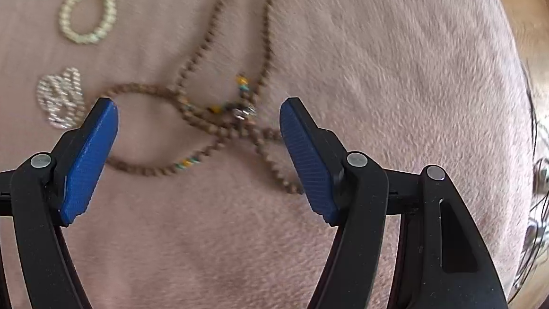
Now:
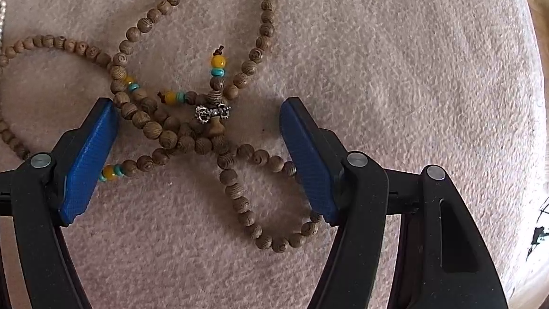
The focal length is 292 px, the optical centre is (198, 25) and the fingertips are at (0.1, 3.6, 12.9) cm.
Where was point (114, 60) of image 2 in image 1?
[176, 92]
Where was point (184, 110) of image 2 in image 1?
[226, 114]
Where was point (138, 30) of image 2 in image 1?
[188, 70]
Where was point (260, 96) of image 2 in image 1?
[272, 97]
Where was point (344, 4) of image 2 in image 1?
[320, 26]
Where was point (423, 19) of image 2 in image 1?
[382, 22]
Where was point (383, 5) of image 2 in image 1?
[349, 20]
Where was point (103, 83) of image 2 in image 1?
[171, 108]
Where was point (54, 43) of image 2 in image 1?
[129, 88]
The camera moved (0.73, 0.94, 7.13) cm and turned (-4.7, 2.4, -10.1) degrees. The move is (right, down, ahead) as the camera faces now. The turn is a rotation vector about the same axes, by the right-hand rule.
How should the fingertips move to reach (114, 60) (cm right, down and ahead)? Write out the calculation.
Match in image 1: (176, 92)
Lens distortion: small
Without the rotation = (176, 92) rotated by (4.7, -2.4, 10.1) degrees = (155, 62)
Disparity in x = 155 − 114 = 41 px
Pixels from centre = 155 − 198 = -43 px
Depth = (focal length × move right − pixels from centre × move ahead) ÷ disparity = (292 × 0.73 − (-43) × 7.13) ÷ 41 = (213.16 − (-306.59)) ÷ 41 = 519.75 ÷ 41 = 12.7 cm
Right of the camera = (x − centre x) × depth ÷ focal length = (114 − 198) × 12.7 ÷ 292 = -3.7 cm
Down from the camera = (y − centre y) × depth ÷ focal length = (60 − 25) × 12.7 ÷ 292 = 1.5 cm
From the fingertips = (right, down, depth) − fingertips = (-3.7, 1.5, 12.7) − (0.1, 3.6, 12.9) = (-3.8, -2.1, -0.2) cm
Between the fingers? no
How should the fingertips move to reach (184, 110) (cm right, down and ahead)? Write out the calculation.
Match in image 1: (226, 114)
Lens distortion: too large to triangulate
Depth by eye ≈ 11.6 cm
Right of the camera = (x − centre x) × depth ÷ focal length = (184 − 198) × 11.6 ÷ 292 = -0.6 cm
Down from the camera = (y − centre y) × depth ÷ focal length = (110 − 25) × 11.6 ÷ 292 = 3.4 cm
From the fingertips = (right, down, depth) − fingertips = (-0.6, 3.4, 11.6) − (0.1, 3.6, 12.9) = (-0.7, -0.2, -1.3) cm
Between the fingers? yes
